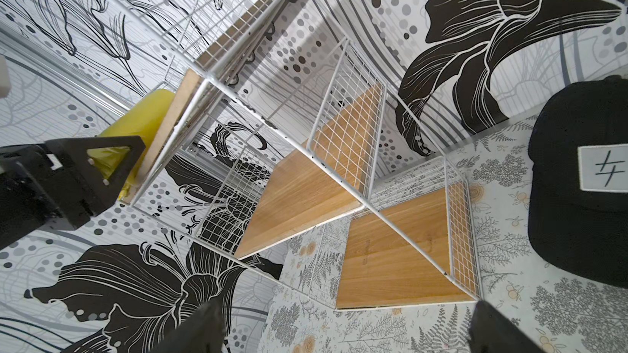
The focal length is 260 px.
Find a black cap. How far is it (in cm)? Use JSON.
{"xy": [621, 141], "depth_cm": 26.1}
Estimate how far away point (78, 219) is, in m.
0.22
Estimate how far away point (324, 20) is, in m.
0.44
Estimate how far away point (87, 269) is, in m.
0.54
